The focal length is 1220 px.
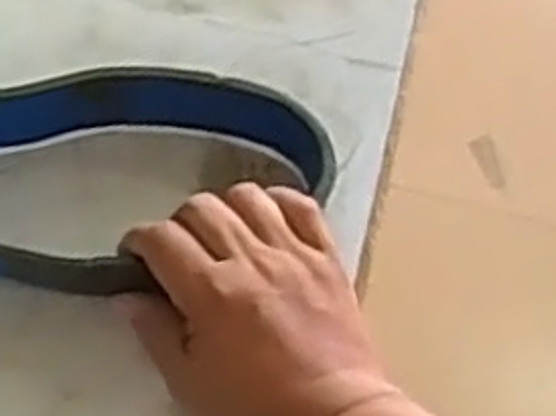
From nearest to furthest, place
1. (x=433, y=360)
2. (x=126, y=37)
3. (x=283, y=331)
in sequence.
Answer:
(x=283, y=331) < (x=126, y=37) < (x=433, y=360)

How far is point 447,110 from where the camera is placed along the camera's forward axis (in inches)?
67.28

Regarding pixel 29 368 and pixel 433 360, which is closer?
pixel 29 368

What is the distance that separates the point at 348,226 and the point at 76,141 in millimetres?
142

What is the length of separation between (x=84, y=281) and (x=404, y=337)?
125.5cm

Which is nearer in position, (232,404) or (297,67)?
(232,404)

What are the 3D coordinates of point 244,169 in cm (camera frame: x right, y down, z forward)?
(-1.7, -1.9, 62.0)

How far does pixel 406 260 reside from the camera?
1.761 m

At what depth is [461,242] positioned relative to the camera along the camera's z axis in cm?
172.1

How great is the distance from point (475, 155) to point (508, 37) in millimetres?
166

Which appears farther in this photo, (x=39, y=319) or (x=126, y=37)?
(x=126, y=37)

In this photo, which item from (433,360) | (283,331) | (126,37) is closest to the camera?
(283,331)

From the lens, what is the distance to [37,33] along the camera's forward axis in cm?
63.3

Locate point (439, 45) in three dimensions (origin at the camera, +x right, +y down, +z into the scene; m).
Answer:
(0.220, -0.221, 1.709)

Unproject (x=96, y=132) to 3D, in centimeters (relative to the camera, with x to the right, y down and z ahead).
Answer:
(-9.1, -3.8, 61.0)

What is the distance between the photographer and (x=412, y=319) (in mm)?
1770

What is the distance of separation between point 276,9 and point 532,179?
1120 millimetres

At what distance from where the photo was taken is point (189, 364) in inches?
20.73

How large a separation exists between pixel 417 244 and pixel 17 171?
1.199m

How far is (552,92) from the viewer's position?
68.61 inches

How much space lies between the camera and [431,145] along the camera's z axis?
1.724 meters

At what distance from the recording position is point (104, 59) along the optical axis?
2.033 feet
